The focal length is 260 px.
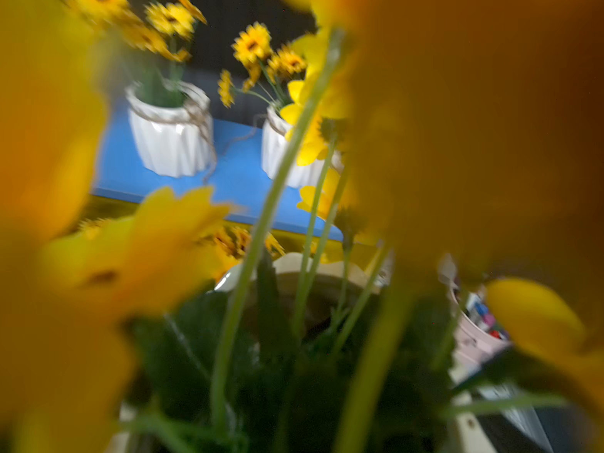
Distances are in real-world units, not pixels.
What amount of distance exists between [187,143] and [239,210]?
9.9 cm

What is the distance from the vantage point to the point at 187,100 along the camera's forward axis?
0.997ft

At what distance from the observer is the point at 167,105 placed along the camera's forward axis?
11.63 inches

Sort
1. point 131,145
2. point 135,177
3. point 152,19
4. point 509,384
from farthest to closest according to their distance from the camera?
point 131,145 → point 135,177 → point 152,19 → point 509,384

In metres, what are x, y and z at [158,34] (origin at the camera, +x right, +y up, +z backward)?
(-0.142, 0.176, -0.248)

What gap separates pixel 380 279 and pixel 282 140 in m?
0.281

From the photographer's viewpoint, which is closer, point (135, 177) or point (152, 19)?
point (152, 19)

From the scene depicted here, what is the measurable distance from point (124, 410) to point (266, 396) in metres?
0.035

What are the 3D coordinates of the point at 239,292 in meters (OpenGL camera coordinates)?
(-0.019, -0.019, -0.079)

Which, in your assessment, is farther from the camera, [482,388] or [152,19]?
[152,19]

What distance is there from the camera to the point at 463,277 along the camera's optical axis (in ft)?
0.227

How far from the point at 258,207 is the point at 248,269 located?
0.251m

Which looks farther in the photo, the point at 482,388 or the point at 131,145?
the point at 131,145

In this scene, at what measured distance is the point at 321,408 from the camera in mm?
67

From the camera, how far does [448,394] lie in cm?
7.0

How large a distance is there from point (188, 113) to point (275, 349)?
292mm

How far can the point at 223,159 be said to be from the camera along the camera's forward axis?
38.0 cm

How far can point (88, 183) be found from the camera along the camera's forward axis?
6.5cm

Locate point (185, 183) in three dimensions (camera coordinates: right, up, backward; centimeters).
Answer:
(-15.0, 5.2, -33.0)

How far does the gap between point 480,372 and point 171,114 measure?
32.9 centimetres

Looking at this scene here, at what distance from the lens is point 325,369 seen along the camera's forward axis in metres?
0.077

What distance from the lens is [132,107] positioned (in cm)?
29.2

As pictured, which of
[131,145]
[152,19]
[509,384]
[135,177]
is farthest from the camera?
[131,145]
